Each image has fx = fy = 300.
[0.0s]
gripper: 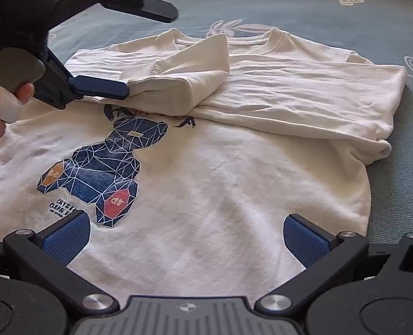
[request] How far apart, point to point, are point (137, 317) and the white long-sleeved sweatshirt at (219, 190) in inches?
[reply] That's roughly 6.3 in.
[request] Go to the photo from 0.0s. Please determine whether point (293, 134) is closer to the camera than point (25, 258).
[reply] Nope
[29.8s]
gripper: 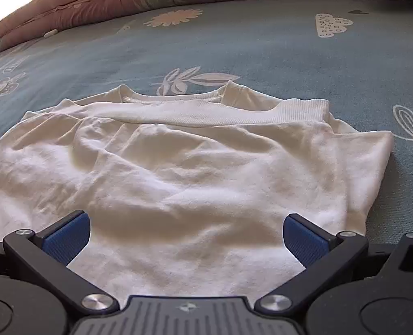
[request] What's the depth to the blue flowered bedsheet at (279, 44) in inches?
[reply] Depth: 16.5 in.
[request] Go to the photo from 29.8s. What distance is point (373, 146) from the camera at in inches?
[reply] The depth is 8.1 in.
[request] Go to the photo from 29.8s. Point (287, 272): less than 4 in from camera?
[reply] Nope
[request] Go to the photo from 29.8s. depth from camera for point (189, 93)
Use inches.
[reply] Its depth is about 14.2 in.
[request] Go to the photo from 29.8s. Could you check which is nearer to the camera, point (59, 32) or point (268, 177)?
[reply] Point (268, 177) sits closer.
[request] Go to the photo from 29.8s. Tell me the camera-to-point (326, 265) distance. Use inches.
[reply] Roughly 2.9 in from the viewpoint.
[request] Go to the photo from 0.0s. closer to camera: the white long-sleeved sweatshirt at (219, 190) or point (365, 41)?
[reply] That's the white long-sleeved sweatshirt at (219, 190).
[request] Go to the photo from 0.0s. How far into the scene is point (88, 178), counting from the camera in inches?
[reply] Close to 9.6 in.
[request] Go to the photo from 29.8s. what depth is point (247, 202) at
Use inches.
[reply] That's 7.5 in.
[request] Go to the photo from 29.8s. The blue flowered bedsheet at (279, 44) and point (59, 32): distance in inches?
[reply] Estimated: 35.9 in.
